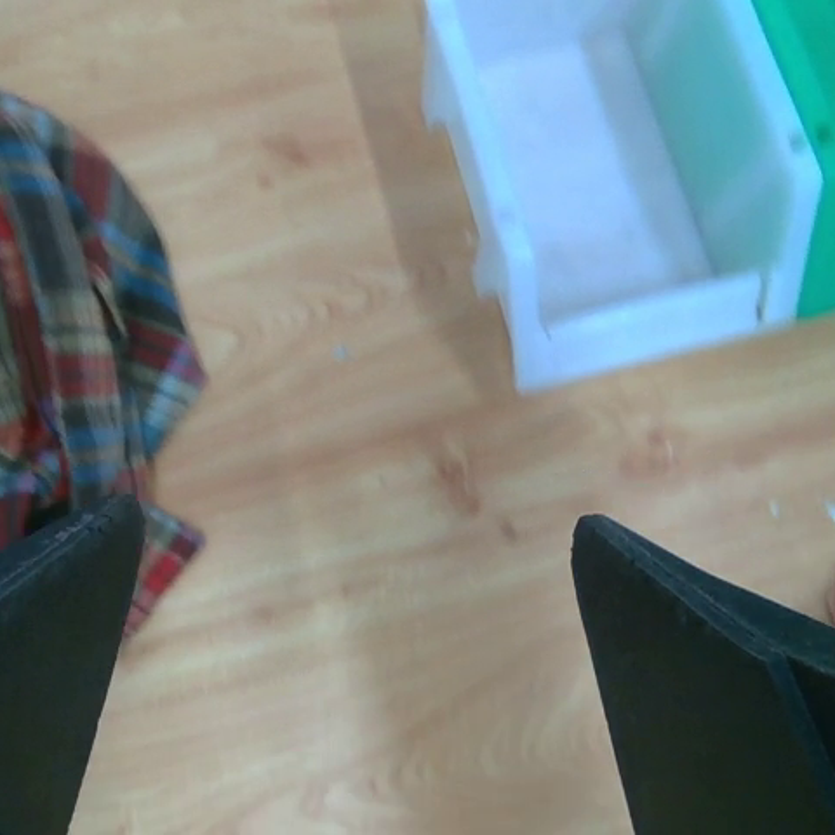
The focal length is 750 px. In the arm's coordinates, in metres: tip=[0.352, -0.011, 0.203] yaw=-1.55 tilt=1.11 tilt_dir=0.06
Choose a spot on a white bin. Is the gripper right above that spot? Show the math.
White bin: at (613, 105)
Going straight down, the gripper lands at: (387, 566)
Error right in the image ≈ 0.108 m
Error up in the image ≈ 0.224 m
Image right, in the arm's axes = (cos(yaw), sin(yaw)) = (cos(-1.55), sin(-1.55)) = (0.021, -1.000)
Image up, in the arm's axes = (-sin(yaw), cos(yaw)) = (1.000, 0.021)
Move = error right × image right + error up × image up = 0.108 × (0.021, -1.000) + 0.224 × (1.000, 0.021) = (0.226, -0.103) m
Goal = tip + move = (0.352, -0.011) + (0.226, -0.103) = (0.578, -0.114) m
Length of the move = √(0.226² + (-0.103)²) = 0.248 m
Lined up (within 0.02 m)? 0.248 ≥ 0.02, so no
